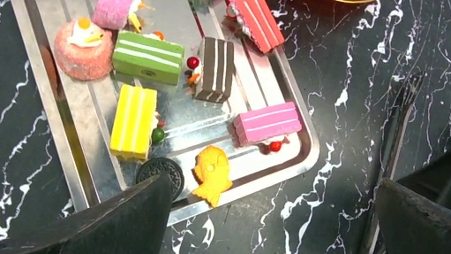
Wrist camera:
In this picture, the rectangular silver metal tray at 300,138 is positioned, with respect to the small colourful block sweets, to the right.
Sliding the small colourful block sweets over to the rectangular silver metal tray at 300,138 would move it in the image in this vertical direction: down.
